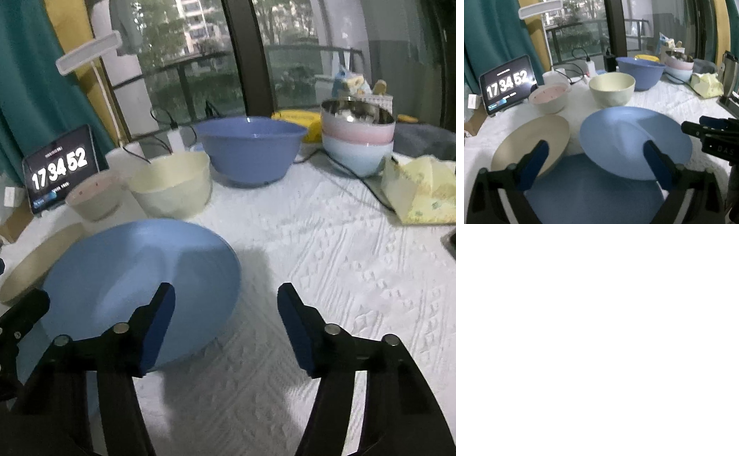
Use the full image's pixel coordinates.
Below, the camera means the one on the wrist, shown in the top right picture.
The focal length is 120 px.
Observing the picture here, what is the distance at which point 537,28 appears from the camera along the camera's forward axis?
1.066 feet

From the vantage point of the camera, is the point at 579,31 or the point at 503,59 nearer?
the point at 503,59

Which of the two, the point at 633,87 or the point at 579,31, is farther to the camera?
the point at 579,31

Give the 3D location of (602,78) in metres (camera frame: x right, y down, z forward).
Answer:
(0.003, -0.097, 0.343)

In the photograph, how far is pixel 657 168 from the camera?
81 mm

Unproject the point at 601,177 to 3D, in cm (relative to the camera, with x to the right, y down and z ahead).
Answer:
(0.0, 10.3, 16.9)

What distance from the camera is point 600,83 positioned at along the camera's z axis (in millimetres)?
342

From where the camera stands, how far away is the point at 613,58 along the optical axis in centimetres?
43.0

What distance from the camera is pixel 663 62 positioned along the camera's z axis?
0.489 metres

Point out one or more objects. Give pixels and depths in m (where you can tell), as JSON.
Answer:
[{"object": "cardboard box", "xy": [472, 121]}, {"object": "pink-lined bowl", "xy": [550, 97]}, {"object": "large blue bowl", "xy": [641, 72], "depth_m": 0.298}, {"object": "tablet clock", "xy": [507, 86], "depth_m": 0.350}, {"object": "light blue plate", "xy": [635, 140], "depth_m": 0.215}, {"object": "darker blue plate", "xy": [594, 195], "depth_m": 0.146}]

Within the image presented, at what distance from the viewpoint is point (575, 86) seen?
448 millimetres

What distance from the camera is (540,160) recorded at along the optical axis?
0.283ft

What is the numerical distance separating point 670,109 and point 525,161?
1.057 feet

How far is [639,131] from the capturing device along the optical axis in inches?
9.26

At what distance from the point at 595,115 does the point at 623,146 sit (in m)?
0.081

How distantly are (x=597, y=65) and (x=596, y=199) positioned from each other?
645mm

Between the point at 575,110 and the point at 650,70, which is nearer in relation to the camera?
the point at 650,70

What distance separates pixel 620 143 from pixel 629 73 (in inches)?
7.93
